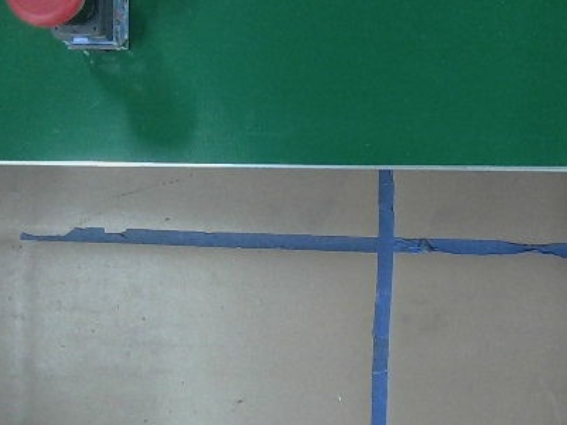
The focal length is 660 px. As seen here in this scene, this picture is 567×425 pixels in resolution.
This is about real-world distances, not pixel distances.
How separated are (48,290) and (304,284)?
17.8 cm

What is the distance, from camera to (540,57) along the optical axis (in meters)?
0.346

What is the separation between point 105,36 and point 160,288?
0.177 meters

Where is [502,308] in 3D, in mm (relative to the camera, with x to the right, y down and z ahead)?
(141, 62, 421)

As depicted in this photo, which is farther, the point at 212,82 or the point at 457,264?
the point at 457,264

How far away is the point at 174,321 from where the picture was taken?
44.8cm

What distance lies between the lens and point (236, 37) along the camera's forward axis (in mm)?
364

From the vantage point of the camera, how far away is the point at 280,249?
1.435ft

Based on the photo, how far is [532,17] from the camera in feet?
1.136

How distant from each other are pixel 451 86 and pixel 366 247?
0.126m

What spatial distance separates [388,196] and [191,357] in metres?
0.171

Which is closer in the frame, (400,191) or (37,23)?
(37,23)

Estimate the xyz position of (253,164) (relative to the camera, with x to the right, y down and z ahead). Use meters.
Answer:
(-0.016, -0.026, 0.362)

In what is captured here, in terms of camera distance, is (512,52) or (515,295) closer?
(512,52)

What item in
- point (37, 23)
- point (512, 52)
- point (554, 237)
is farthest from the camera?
point (554, 237)

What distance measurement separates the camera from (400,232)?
428 millimetres

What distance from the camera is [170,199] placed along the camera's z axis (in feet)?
1.460

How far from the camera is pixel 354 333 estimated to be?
43.4 cm

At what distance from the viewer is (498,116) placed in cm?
34.8

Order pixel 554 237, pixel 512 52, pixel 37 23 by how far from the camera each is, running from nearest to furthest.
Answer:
pixel 37 23 → pixel 512 52 → pixel 554 237

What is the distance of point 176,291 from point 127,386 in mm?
75

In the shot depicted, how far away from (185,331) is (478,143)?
22.9cm

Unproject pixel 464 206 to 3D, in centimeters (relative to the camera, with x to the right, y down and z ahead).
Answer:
(11.7, -0.4, 42.2)
